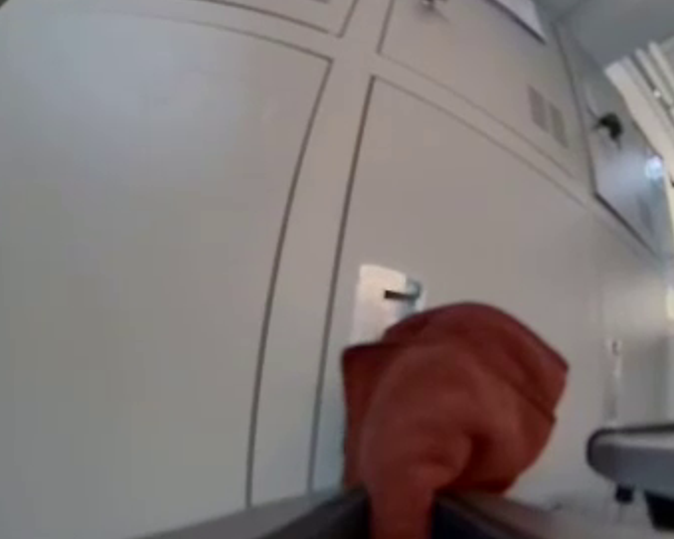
sensor-to-pixel (356,295) distance (cm) = 16.4
front-most of pixel (251,176), pixel (659,416) = pixel (251,176)
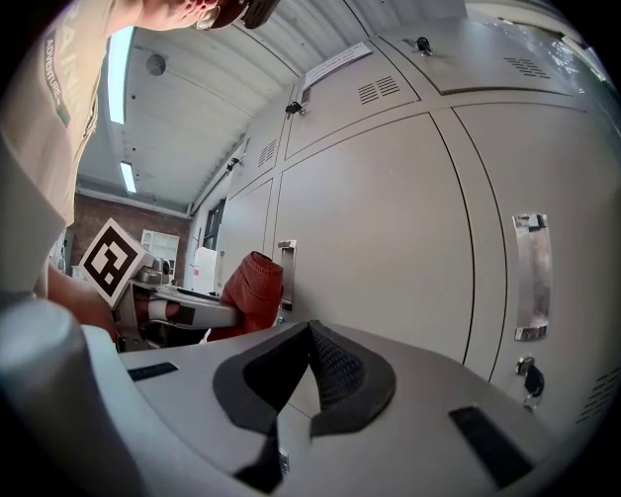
sensor-to-pixel (234,277) distance (cm) = 16.6
front-most of pixel (350,373), pixel (335,320) = pixel (350,373)
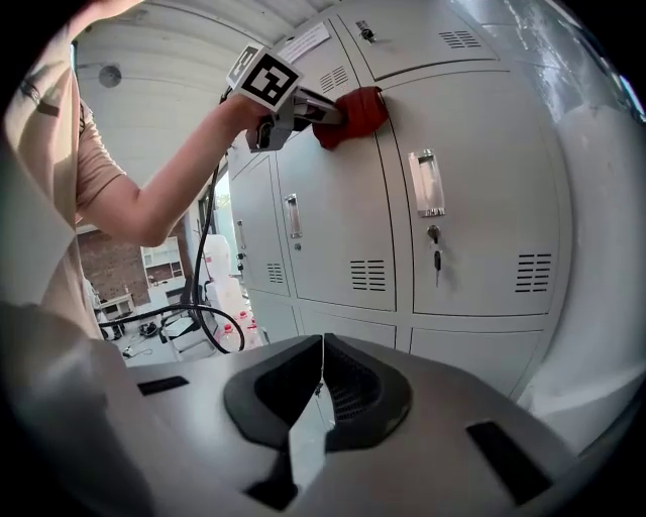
sensor-to-pixel (218,198) distance (cm) = 244.6
front-most of pixel (359,294), pixel (427,215) = pixel (427,215)
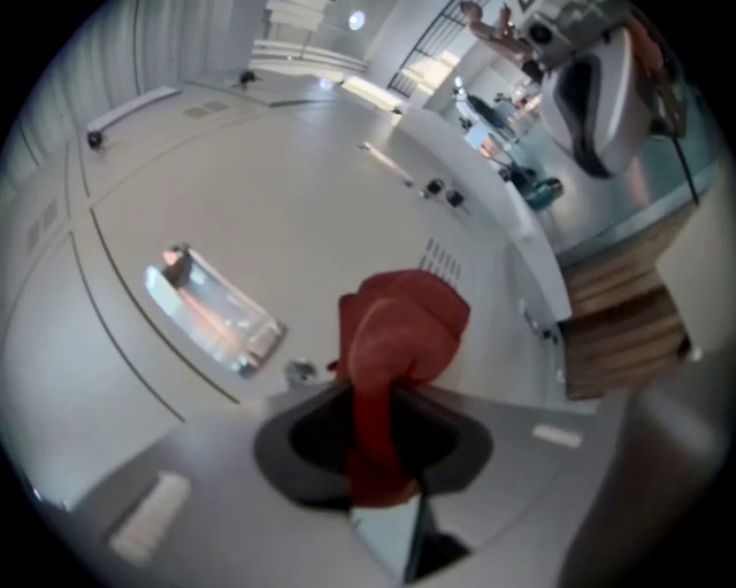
sensor-to-pixel (415,389) distance (cm) = 8.2
front-most of pixel (460,291), pixel (443,192) = pixel (460,291)
